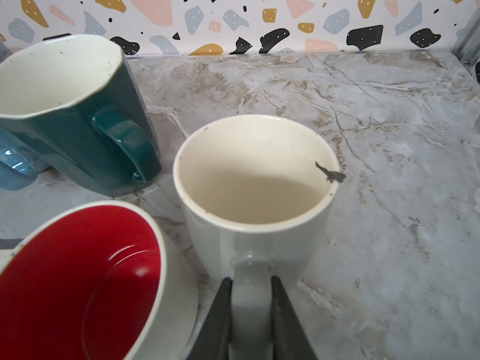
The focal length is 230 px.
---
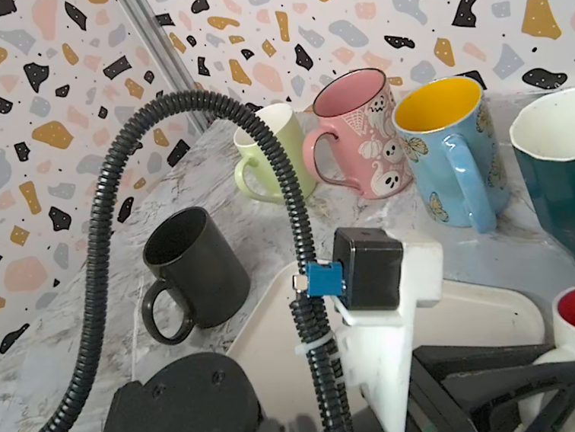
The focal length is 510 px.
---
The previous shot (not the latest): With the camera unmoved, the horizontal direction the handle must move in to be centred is right.
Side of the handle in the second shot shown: right.
